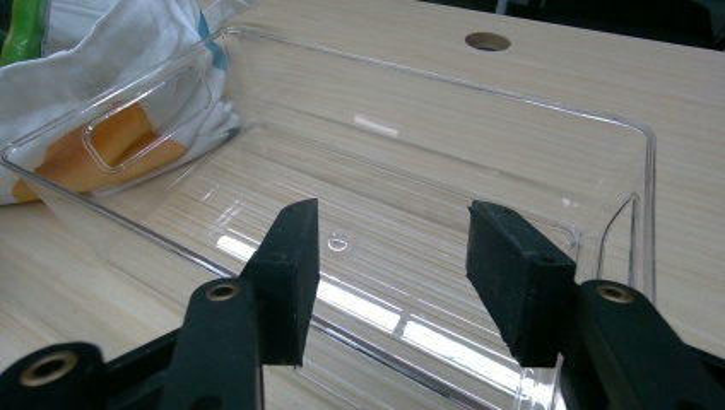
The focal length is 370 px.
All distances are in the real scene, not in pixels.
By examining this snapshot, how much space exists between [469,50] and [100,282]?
0.385 m

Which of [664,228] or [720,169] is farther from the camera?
[720,169]

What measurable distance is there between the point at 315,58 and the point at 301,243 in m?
0.346

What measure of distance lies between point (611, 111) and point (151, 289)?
1.217ft

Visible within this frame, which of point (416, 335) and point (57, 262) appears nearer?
point (416, 335)

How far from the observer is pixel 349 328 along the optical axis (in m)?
0.188

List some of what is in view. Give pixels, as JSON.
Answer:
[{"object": "clear plastic bin", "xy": [445, 328]}]

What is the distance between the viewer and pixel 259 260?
0.071 metres

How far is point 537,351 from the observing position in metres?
0.076

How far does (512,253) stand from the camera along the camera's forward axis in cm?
7.9

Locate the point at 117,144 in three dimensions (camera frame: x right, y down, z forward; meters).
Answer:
(-0.151, -0.037, 0.228)

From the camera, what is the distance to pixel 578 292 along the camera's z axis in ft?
0.228

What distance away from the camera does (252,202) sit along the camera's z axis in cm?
24.8

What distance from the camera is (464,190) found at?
254mm

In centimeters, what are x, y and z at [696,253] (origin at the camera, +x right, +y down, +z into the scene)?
(19.7, 2.9, 21.8)

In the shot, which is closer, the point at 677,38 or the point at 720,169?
the point at 720,169

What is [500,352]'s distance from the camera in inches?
7.05

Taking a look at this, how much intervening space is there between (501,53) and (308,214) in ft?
1.228
